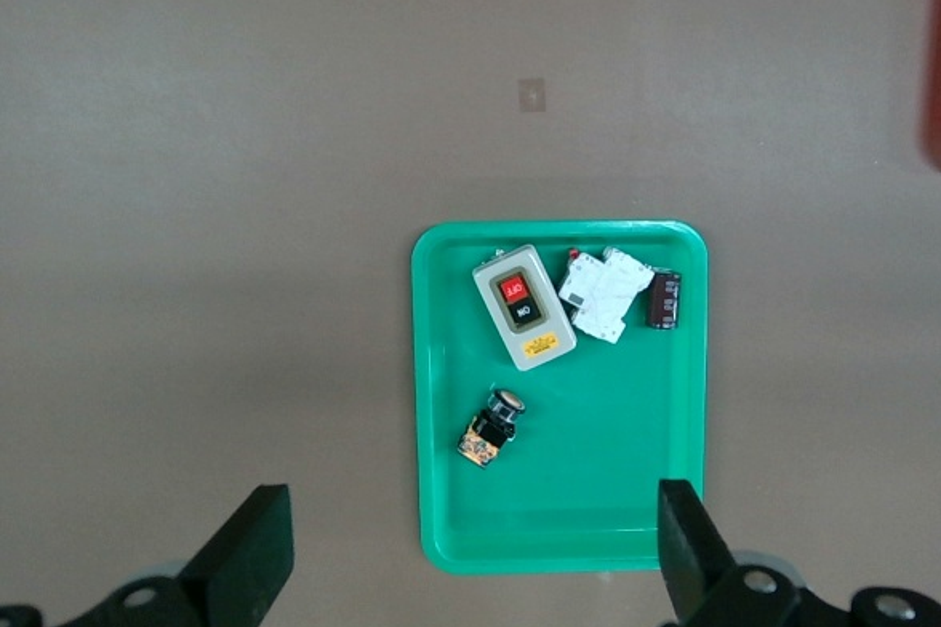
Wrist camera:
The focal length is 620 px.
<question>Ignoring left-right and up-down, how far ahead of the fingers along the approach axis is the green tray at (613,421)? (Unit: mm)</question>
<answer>Roughly 418 mm ahead of the tips.</answer>
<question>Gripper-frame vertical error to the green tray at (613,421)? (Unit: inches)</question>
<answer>It's 5.1 in down.</answer>
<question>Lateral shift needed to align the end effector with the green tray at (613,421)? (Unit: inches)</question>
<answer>For the green tray at (613,421): 4.0 in right.</answer>
